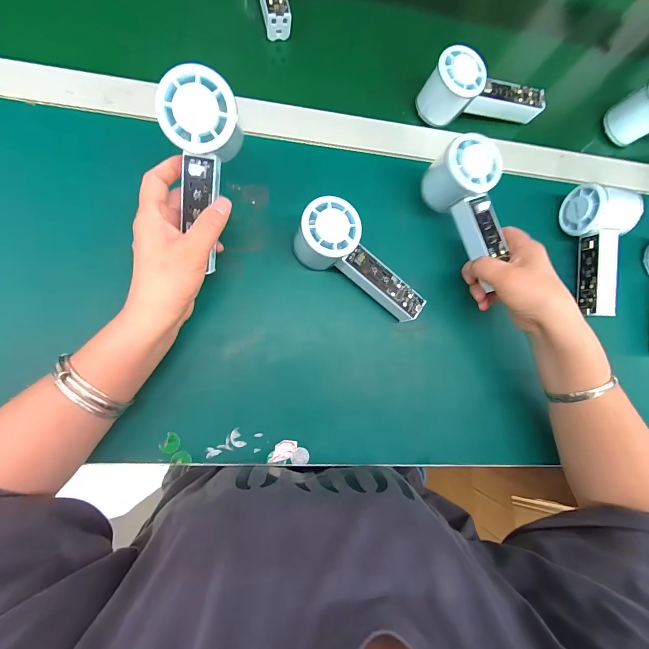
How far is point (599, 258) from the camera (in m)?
0.369
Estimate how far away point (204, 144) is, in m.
0.265
